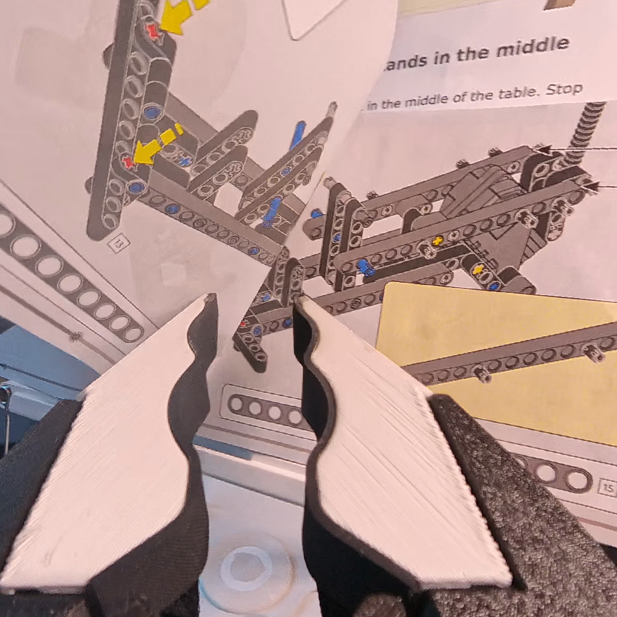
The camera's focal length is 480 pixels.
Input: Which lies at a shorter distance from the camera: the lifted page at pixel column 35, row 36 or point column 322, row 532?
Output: Point column 322, row 532
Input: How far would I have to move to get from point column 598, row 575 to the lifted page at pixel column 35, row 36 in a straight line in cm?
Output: 12.7 centimeters
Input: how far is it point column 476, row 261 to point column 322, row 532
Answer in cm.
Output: 11.4 centimeters
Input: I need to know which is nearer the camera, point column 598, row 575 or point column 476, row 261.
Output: Point column 598, row 575
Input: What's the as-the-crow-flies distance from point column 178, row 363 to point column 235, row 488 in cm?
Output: 31.7 centimeters
